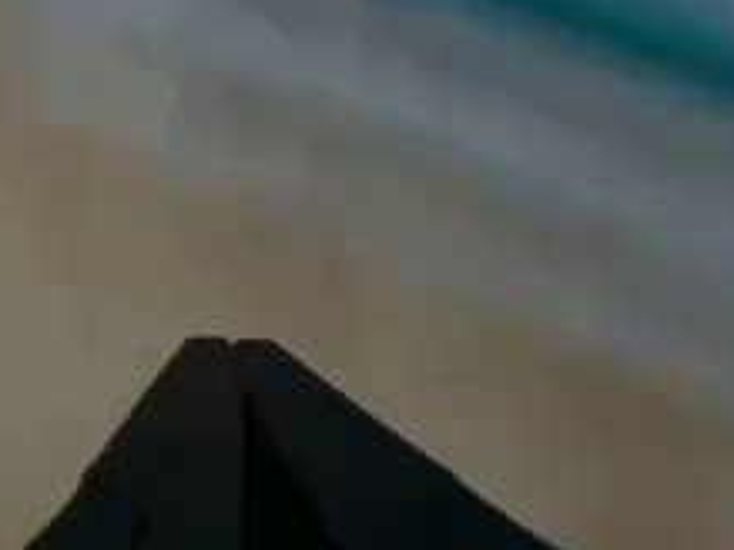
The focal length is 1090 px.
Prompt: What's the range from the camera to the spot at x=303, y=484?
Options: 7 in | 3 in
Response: 3 in

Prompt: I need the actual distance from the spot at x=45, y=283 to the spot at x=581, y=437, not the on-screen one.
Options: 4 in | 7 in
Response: 4 in

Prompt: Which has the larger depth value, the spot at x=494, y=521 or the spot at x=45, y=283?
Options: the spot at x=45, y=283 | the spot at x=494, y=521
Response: the spot at x=45, y=283

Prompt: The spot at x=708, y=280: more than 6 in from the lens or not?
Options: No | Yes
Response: Yes

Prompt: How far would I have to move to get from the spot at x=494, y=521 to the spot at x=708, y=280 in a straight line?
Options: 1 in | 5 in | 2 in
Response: 5 in

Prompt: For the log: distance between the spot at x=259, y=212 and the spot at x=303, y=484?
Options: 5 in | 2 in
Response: 5 in

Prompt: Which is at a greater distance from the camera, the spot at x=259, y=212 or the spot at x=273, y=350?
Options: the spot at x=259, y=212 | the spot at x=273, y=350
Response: the spot at x=259, y=212

